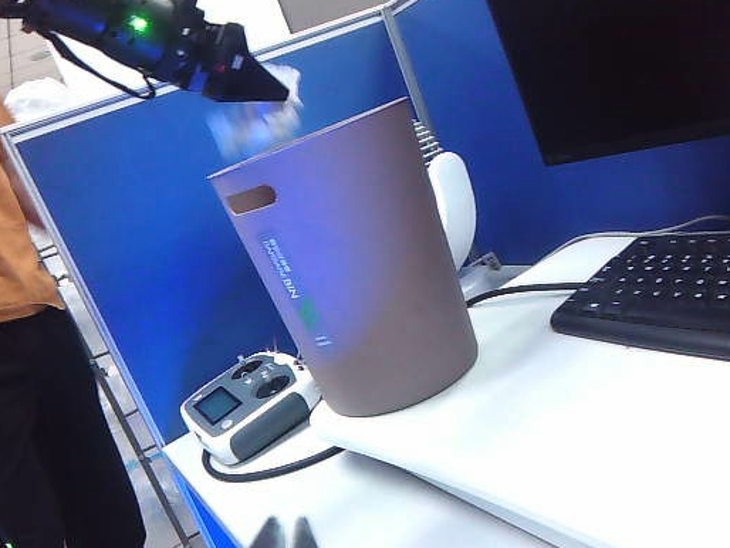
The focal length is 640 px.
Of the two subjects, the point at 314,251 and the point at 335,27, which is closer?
the point at 314,251

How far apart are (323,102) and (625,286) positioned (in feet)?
1.84

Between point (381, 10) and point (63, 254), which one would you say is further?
point (381, 10)

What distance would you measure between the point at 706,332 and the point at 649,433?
4.24 inches

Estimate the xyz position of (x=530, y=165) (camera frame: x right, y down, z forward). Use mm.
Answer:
(234, -154, 923)

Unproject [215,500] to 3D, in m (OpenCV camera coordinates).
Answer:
(-0.156, 0.236, 0.671)

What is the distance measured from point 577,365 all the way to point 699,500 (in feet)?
0.63

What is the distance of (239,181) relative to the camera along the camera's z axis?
537mm

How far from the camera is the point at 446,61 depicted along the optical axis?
97.7cm

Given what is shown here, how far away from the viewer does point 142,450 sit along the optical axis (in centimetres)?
173.0

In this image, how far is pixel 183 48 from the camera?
0.48m

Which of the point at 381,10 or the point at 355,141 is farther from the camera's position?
the point at 381,10

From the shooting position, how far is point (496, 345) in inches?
25.17

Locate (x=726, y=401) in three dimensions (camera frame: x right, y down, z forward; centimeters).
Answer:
(23.6, 8.3, 43.2)

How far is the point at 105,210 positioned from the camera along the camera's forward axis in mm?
811

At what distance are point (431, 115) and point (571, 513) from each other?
0.79 meters

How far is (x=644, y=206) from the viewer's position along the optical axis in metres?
0.79

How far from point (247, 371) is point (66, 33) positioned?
0.48 meters

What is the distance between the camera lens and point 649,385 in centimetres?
48.0

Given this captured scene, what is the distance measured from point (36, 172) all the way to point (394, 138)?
480 millimetres

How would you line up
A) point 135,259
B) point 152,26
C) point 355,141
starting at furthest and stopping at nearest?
point 135,259, point 355,141, point 152,26

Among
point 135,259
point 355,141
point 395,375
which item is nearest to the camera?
point 355,141

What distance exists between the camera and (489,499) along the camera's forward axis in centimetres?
44.3
